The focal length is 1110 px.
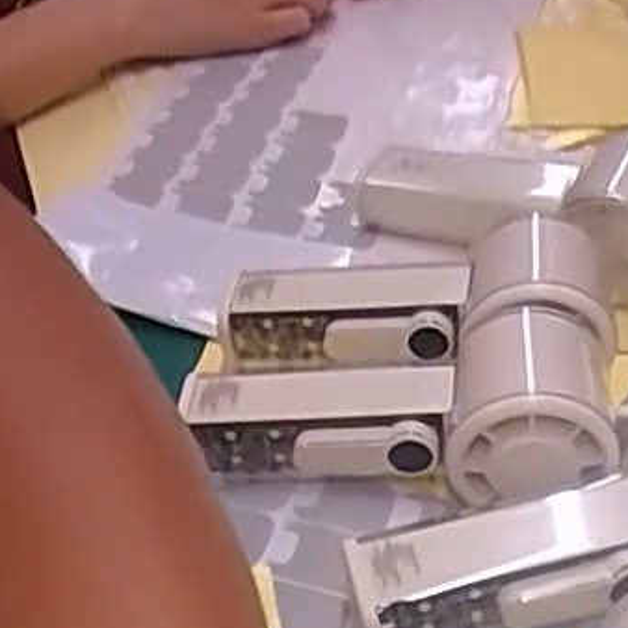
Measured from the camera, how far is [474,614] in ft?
1.114

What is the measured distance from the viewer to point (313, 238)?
532 mm

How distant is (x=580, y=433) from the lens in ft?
1.187

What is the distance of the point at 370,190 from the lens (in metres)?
0.519

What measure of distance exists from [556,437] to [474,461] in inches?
1.16

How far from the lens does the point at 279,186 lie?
1.825 ft

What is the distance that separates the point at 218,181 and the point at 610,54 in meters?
0.246

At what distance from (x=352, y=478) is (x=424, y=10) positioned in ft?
1.240

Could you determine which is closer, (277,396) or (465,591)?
(465,591)

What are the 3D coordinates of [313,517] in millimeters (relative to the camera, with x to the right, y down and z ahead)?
(0, 73, 392)

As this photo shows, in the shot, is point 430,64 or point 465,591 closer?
point 465,591

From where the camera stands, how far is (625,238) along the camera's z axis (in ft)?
1.506

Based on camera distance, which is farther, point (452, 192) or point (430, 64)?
point (430, 64)

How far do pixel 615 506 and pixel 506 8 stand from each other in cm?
39.7

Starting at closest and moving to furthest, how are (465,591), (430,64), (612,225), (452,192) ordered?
(465,591)
(612,225)
(452,192)
(430,64)

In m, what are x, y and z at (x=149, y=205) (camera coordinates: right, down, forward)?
(-0.080, -0.051, 0.557)

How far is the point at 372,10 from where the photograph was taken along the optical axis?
26.88 inches

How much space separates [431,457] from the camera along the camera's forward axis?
0.384m

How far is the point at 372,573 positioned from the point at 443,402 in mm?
75

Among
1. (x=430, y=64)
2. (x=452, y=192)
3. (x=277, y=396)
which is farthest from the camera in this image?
(x=430, y=64)

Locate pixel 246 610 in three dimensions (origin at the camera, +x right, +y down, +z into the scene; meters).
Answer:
(-0.014, 0.062, 0.229)

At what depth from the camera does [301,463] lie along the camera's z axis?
1.293 ft
